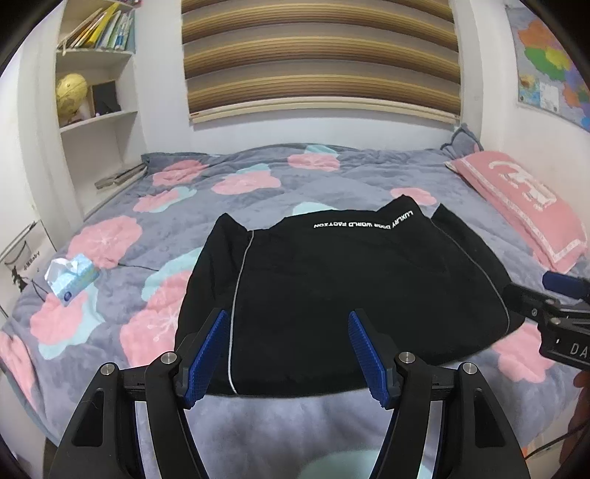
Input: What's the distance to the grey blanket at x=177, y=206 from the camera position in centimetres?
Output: The depth is 66.5 centimetres.
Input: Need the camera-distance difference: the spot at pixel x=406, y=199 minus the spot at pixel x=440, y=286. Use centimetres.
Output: Roughly 11.6 centimetres.
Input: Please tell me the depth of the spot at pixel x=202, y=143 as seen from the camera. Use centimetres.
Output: 101.2 centimetres, roughly.
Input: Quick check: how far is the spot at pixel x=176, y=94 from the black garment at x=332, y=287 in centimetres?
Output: Around 117.4 centimetres.
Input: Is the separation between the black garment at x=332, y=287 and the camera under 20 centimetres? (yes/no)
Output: no
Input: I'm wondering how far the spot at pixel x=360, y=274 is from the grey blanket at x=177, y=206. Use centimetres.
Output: That's roughly 62.5 centimetres.
